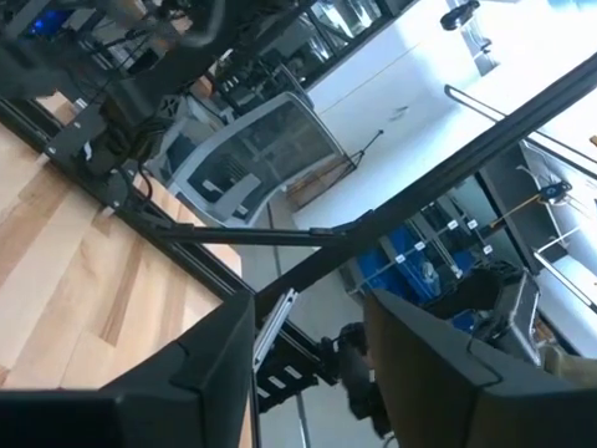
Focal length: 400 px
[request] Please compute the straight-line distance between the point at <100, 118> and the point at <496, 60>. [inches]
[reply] About 192.0 in apart.
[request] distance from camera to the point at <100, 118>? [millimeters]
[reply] Estimated at 566 mm.
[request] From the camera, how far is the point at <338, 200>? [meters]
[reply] The camera is 4.850 m from the point at <338, 200>.
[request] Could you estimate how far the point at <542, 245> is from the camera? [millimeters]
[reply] About 5238 mm from the camera.
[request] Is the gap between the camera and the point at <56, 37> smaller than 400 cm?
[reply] Yes
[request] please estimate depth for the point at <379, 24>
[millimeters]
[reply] The depth is 4574 mm.
